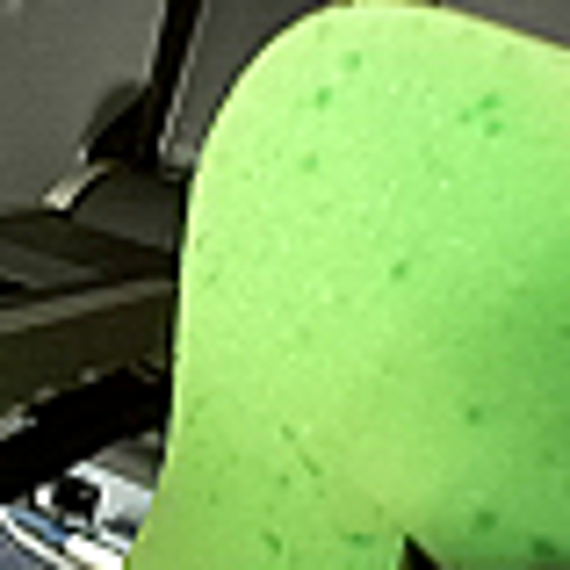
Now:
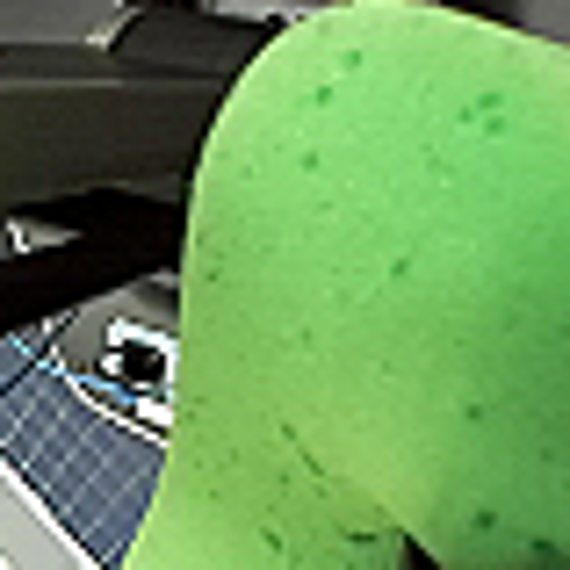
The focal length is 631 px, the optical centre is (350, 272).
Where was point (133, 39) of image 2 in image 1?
[91, 210]
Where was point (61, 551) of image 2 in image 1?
out of view
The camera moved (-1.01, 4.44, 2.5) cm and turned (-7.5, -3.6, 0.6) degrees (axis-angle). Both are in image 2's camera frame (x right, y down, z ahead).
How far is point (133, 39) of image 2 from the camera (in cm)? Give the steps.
Same point in image 1: (91, 210)
Lens distortion: small
Without the rotation = (91, 210) rotated by (7.5, 3.6, -0.6) degrees = (130, 130)
Shift in y = 130 - 39 = 91 px
Pixels from centre = 130 - 272 = -142 px
Depth = (focal length × move down - pixels from centre × move ahead) / shift = (631 × 4.44 - (-142) × 2.5) / 91 = (2801.64 - (-355)) / 91 = 3156.64 / 91 = 34.7 cm
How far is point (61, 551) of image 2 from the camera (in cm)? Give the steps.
Same point in image 1: out of view, so can't triangulate
Depth by eye ≈ 92.2 cm
